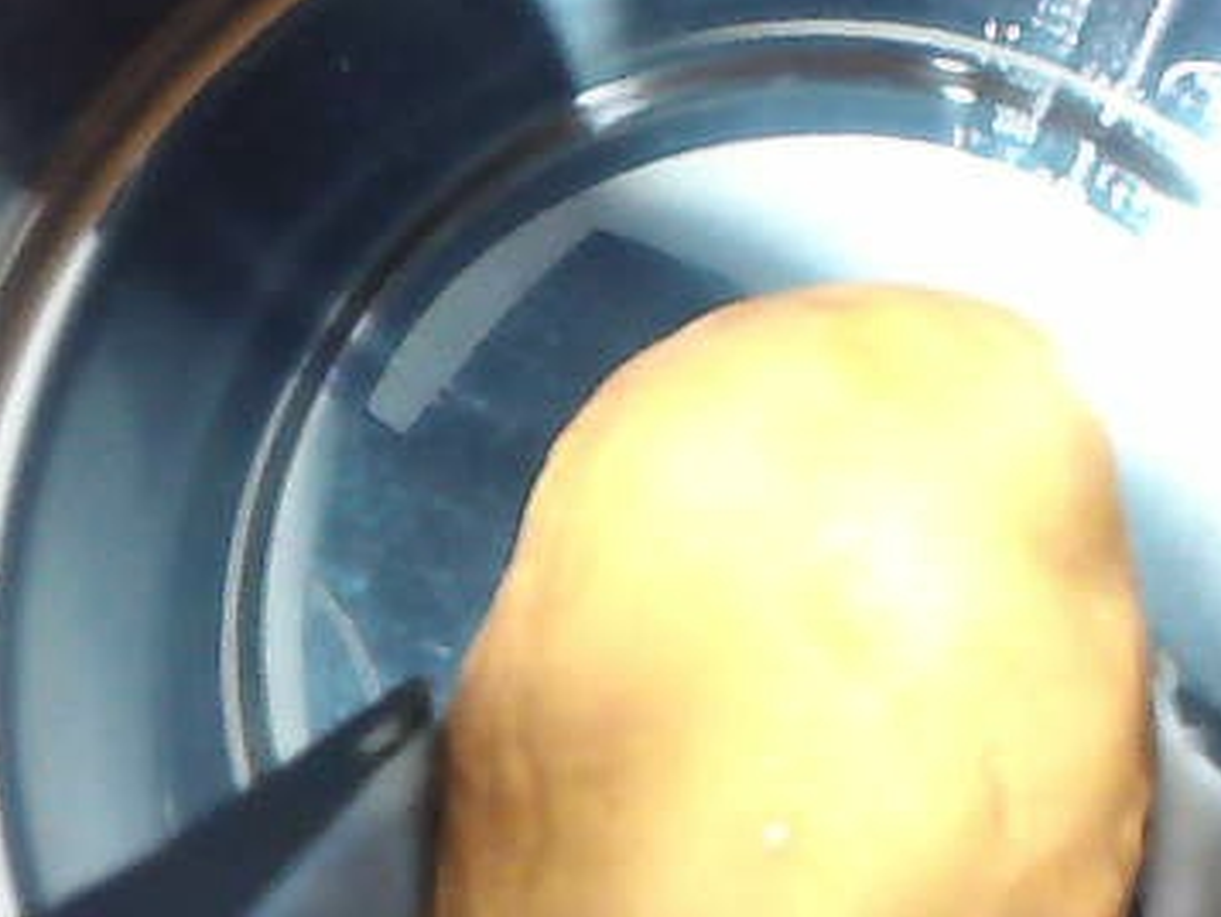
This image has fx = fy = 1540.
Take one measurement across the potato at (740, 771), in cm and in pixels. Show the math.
Physical span ≈ 5.6 cm
Opposite edges: (447, 730), (1144, 829)
Span in the image = √((1144 - 447)² + (829 - 730)²) = 704 px
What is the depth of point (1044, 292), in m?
0.182
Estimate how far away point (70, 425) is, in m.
0.155
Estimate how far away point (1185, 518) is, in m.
0.178
